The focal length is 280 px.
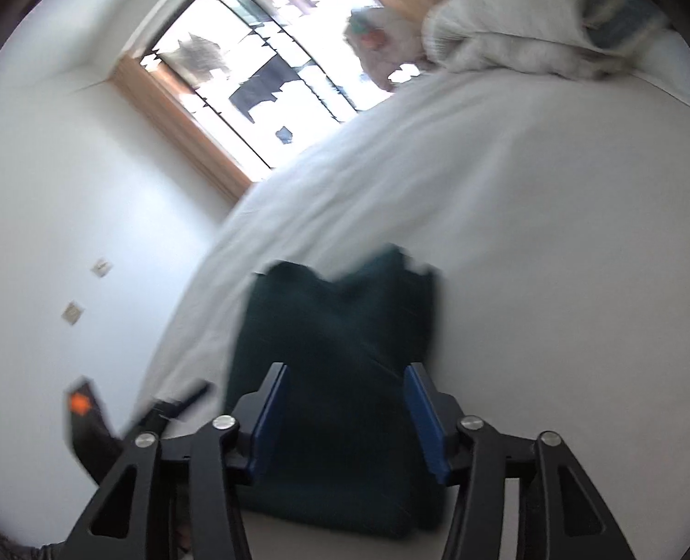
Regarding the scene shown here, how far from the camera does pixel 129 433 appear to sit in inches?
5.32

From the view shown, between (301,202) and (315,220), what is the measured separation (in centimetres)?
17.5

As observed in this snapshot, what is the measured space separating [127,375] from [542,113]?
71.90 inches

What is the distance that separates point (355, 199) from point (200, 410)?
44.2 centimetres

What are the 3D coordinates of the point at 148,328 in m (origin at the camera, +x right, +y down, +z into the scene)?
(-1.117, 0.261, 1.279)

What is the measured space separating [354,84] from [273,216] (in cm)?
195.4

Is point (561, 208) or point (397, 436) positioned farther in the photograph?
point (561, 208)

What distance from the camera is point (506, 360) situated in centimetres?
16.6

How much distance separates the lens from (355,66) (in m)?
1.85

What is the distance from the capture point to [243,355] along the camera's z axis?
23.9 centimetres

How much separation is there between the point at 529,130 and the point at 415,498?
0.50 meters

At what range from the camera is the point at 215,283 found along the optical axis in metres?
0.66

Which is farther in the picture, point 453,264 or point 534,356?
point 453,264

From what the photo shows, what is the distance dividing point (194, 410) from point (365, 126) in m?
1.03

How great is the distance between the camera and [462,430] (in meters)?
0.07

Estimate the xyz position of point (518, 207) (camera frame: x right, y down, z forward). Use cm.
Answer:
(18.7, -8.1, 25.3)

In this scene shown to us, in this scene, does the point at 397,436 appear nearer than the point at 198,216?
Yes

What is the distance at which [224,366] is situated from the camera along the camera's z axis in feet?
1.25

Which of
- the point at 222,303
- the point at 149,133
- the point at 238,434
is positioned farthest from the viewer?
the point at 149,133

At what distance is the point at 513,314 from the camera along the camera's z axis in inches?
7.30

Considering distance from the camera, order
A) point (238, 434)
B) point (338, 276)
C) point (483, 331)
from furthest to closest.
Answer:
1. point (338, 276)
2. point (483, 331)
3. point (238, 434)

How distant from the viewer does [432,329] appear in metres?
0.22

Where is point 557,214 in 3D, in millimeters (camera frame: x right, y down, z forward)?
(212, -68, 214)
